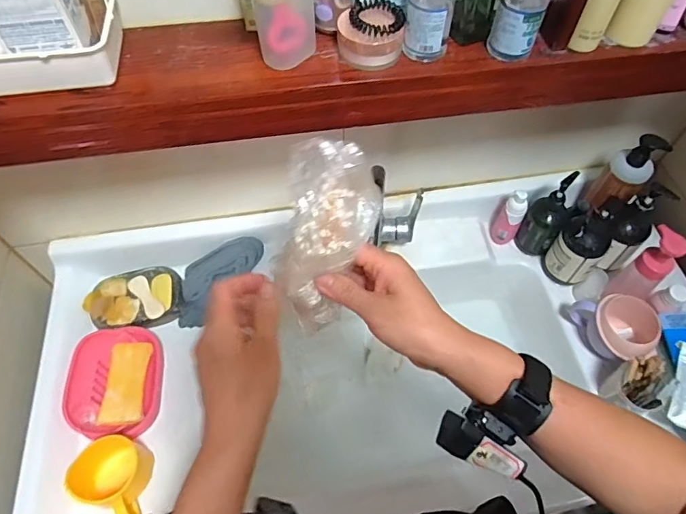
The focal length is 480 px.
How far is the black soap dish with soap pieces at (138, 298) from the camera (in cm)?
74.8
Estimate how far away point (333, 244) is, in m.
0.371
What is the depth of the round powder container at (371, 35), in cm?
46.8
